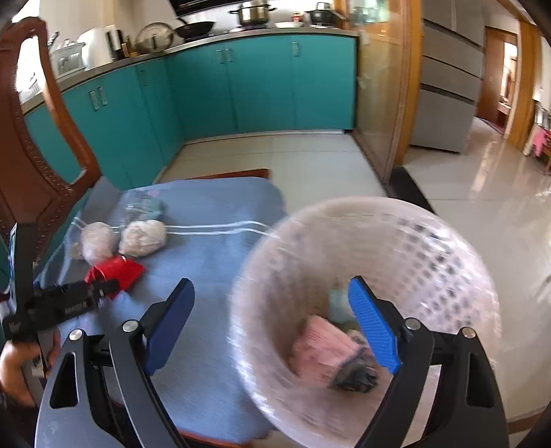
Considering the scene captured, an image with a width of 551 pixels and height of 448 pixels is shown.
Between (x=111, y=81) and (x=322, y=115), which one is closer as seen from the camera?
(x=111, y=81)

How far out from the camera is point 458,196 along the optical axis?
0.963 metres

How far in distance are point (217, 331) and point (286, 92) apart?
1455 mm

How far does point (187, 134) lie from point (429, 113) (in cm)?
177.5

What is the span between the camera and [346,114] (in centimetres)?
136.1

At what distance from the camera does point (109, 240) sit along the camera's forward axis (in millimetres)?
255

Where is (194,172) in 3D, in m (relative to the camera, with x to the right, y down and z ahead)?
(-0.488, -0.312, 1.245)

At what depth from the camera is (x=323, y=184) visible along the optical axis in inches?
42.65

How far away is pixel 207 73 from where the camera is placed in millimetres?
1151

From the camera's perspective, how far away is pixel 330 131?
4.826 feet

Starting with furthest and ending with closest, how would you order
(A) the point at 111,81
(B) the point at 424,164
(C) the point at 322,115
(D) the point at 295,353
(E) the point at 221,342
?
(C) the point at 322,115 > (B) the point at 424,164 > (A) the point at 111,81 > (D) the point at 295,353 > (E) the point at 221,342

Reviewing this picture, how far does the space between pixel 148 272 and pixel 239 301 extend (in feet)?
0.549

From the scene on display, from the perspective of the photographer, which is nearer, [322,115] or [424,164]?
[424,164]

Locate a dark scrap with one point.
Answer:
(355,379)

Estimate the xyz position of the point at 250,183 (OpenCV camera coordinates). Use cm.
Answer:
(-4.2, -6.7, 36.1)

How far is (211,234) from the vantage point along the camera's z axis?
0.293 meters

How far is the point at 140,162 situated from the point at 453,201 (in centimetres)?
174.2

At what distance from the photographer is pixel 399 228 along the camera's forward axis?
0.252 metres
